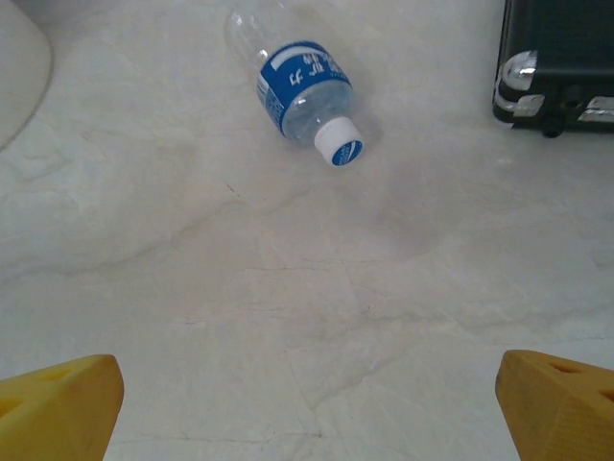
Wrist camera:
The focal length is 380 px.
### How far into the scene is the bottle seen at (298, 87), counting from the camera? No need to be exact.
That's 26 cm.

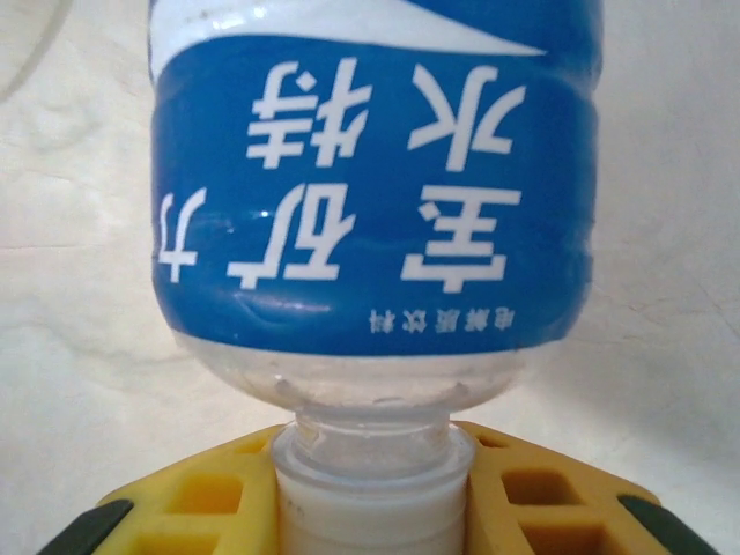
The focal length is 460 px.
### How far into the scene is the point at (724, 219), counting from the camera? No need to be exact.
That's 12 cm.

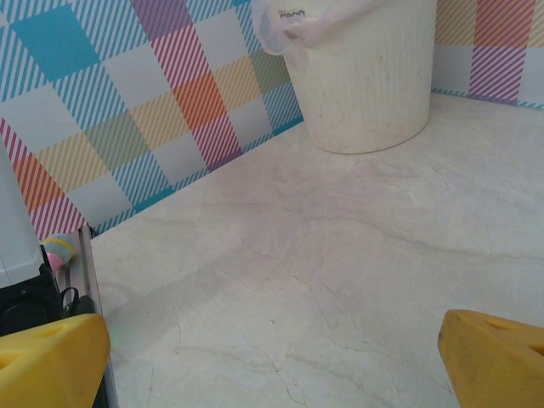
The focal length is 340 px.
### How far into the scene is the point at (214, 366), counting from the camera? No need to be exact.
That's 34 cm.

